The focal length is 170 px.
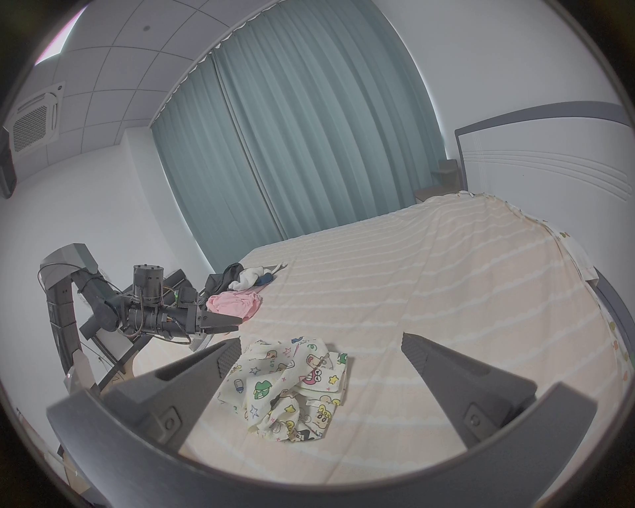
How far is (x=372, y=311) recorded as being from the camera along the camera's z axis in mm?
457

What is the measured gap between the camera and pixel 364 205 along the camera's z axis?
1508 millimetres

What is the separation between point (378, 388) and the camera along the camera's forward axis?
10.45 inches

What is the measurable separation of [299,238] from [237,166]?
1.091 m

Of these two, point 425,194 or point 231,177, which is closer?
point 425,194

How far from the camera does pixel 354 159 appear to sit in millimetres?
1337

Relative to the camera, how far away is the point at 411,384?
244 millimetres

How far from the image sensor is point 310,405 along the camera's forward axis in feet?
0.907

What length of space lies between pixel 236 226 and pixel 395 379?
2167 mm

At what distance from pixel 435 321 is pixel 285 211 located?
1.657 meters

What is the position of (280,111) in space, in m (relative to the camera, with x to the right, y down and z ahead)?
(-0.337, -1.306, 1.271)

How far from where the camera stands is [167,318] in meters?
0.235

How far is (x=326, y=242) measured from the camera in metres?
1.145

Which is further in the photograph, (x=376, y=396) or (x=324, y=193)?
(x=324, y=193)

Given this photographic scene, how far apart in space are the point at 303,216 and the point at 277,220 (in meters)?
0.298

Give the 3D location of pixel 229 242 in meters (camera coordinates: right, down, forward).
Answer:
(-1.189, -0.153, 2.170)

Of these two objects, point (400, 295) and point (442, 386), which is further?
point (400, 295)

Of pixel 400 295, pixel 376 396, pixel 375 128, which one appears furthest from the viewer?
pixel 375 128

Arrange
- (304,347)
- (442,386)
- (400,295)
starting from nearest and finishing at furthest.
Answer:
(442,386) < (304,347) < (400,295)

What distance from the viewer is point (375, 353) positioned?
1.123 ft

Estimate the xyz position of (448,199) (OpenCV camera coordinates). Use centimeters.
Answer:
(87.3, -36.4, 93.4)

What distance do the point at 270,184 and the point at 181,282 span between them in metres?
1.916

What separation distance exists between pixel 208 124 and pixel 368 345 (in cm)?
243.8
